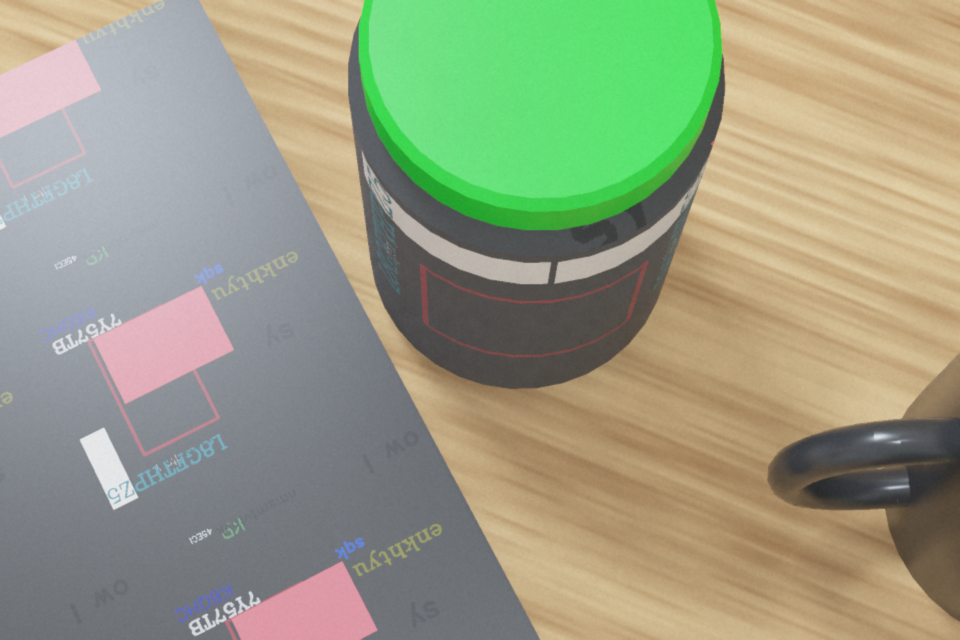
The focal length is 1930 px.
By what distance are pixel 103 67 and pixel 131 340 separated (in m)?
0.07

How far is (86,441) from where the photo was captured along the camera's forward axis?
473 millimetres

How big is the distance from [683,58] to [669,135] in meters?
0.02

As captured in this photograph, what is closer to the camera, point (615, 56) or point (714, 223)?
point (615, 56)

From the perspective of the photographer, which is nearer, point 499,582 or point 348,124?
point 499,582

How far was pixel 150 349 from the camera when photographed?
480 millimetres

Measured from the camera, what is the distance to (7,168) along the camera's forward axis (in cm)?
49.3

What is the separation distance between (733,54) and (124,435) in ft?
0.62

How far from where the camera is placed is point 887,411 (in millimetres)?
490

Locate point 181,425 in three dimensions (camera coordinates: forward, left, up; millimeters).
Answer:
(475, 73, -26)

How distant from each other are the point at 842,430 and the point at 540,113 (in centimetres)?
10.2

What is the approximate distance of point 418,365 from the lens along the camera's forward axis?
1.612 feet

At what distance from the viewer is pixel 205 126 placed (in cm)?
49.6

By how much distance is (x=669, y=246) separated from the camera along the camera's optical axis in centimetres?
42.3

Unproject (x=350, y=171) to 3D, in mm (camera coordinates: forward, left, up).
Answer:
(505, 34, 39)

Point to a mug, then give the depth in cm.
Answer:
[896, 490], 45.7 cm

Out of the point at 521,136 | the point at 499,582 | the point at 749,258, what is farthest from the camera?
the point at 749,258

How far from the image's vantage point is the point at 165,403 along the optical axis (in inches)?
18.75
